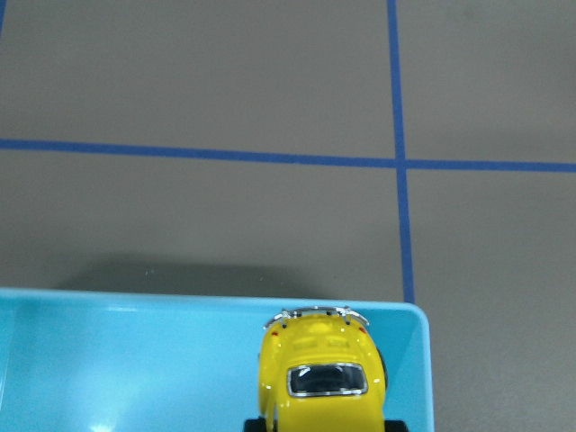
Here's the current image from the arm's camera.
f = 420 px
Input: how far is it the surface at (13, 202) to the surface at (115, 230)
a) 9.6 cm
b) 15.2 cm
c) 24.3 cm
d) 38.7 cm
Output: a
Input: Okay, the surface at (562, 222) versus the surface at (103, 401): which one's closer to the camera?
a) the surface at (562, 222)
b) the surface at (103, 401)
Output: b
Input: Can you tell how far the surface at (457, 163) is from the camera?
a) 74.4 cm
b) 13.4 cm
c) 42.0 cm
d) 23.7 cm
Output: c
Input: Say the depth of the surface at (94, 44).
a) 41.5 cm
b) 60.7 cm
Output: a
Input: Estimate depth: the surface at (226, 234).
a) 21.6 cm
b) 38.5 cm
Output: b
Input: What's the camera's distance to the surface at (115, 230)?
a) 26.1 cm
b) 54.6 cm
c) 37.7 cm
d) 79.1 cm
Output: c
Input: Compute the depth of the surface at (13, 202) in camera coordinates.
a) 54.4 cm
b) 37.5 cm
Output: b
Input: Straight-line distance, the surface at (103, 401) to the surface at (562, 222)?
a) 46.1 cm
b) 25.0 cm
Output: a
